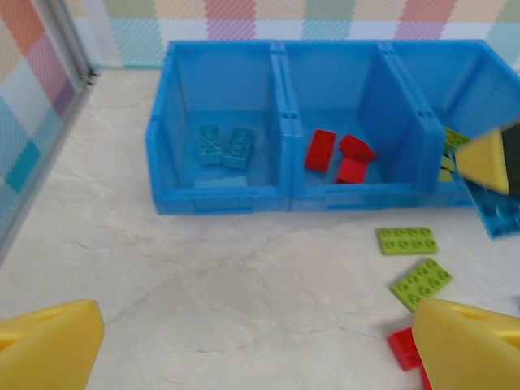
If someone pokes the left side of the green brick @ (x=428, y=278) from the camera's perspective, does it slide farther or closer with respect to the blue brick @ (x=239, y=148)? farther
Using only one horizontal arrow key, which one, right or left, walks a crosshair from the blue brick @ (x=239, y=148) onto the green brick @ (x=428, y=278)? right
